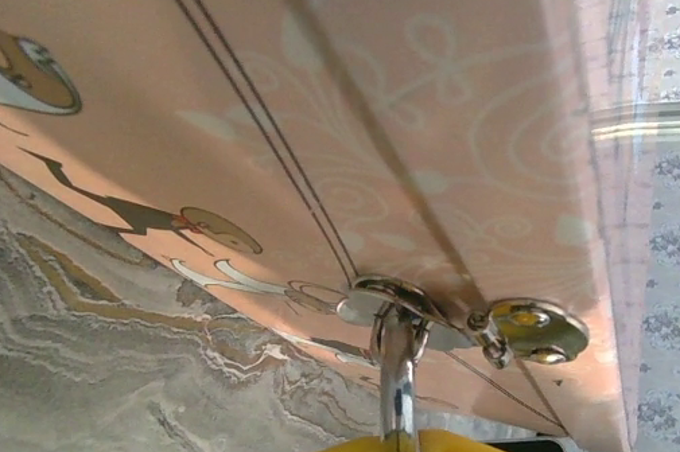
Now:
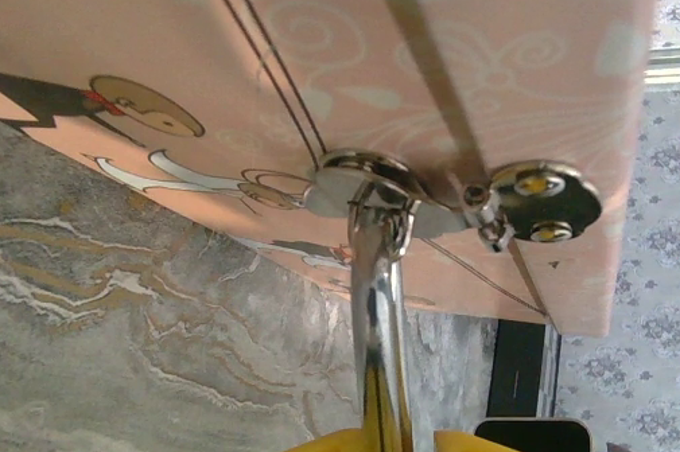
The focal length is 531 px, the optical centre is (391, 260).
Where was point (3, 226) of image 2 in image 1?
[213, 321]
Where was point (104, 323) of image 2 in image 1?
[259, 381]
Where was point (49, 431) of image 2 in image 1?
out of view
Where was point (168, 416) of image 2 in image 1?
[292, 447]
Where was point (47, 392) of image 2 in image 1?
[228, 428]
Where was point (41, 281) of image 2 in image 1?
[229, 355]
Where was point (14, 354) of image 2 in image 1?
[213, 403]
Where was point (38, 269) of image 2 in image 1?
[228, 347]
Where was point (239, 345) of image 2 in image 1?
[338, 393]
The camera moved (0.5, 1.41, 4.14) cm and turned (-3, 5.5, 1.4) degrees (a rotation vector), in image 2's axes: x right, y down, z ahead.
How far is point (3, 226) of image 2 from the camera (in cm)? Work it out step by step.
Match in image 1: (213, 321)
Lens distortion: small
With the camera's turn undone = (213, 321) rotated by (3, -5.5, -1.4) degrees = (157, 300)
Disparity in x = 157 - 3 = 154 px
Pixels from centre = 157 - 391 = -234 px
Depth = (focal length × move right - pixels from centre × move ahead) / disparity = (531 × 0.5 - (-234) × 4.14) / 154 = (265.5 - (-968.76)) / 154 = 1234.26 / 154 = 8.0 cm
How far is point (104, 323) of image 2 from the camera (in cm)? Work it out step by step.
Match in image 1: (259, 381)
Lens distortion: small
With the camera's turn undone = (259, 381) rotated by (3, -5.5, -1.4) degrees = (208, 359)
Disparity in x = 208 - 104 = 104 px
Pixels from centre = 208 - 391 = -183 px
Depth = (focal length × move right - pixels from centre × move ahead) / disparity = (531 × 0.5 - (-183) × 4.14) / 104 = (265.5 - (-757.62)) / 104 = 1023.12 / 104 = 9.8 cm
